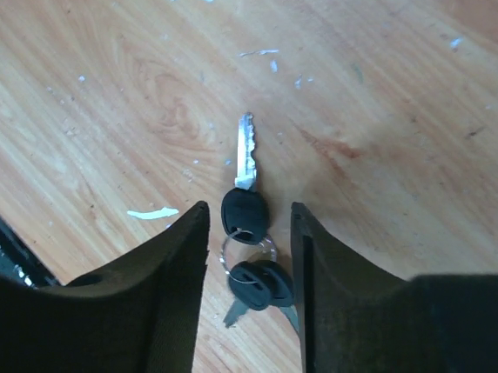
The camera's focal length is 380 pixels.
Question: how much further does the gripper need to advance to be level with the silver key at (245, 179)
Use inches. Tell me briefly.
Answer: The gripper's remaining advance to be level with the silver key at (245, 179) is 0.5 in.

